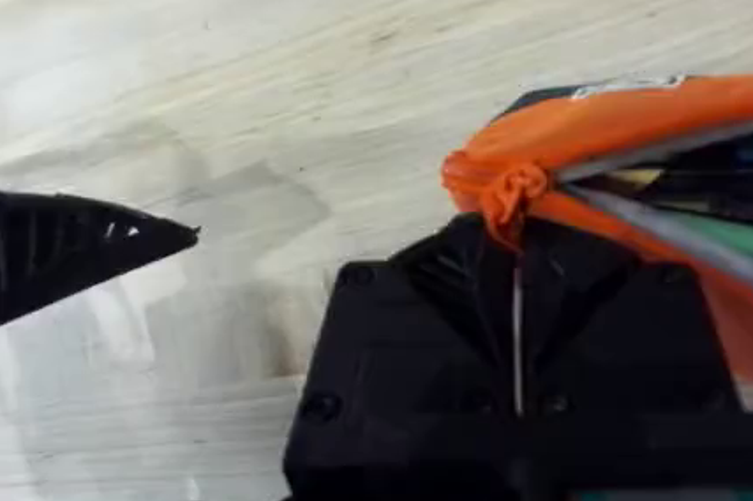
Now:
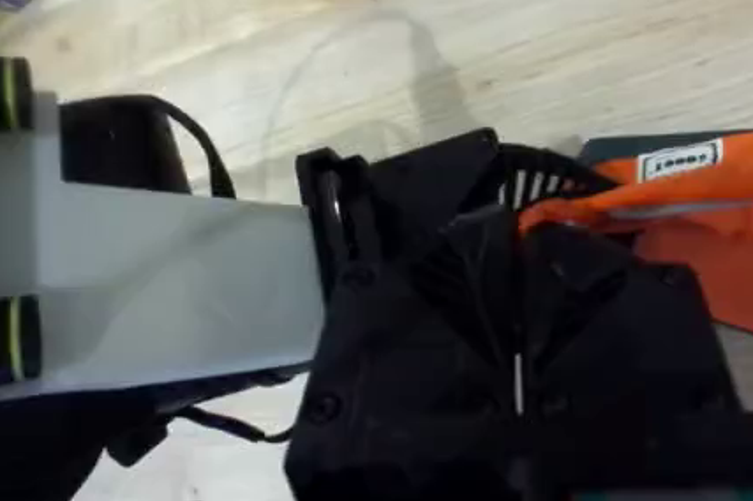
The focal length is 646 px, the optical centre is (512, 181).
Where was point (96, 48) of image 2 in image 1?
out of view
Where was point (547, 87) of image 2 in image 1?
[463, 43]
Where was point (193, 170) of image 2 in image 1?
[10, 148]
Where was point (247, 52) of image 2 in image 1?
out of view
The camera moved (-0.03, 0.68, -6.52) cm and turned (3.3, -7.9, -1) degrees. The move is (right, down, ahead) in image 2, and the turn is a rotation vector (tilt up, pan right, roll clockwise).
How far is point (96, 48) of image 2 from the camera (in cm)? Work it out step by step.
Same point in image 1: out of view, so can't triangulate
Estimated depth ≈ 52.8 cm
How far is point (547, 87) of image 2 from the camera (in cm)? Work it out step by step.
Same point in image 1: (463, 43)
Lens distortion: small
Corrected for the turn = (463, 43) rotated by (-3.3, 7.9, 1) degrees = (554, 82)
Parallax in x = 554 - 547 = 7 px, too small to triangulate
Estimated depth ≈ 35.6 cm
